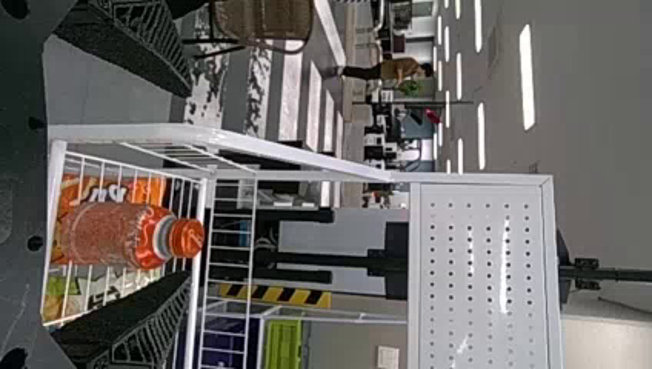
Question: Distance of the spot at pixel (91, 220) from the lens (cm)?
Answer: Around 31.6 centimeters

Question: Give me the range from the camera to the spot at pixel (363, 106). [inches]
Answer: Around 287.7 inches

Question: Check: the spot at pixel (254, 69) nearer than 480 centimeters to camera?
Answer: Yep

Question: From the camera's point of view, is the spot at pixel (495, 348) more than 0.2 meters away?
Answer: Yep

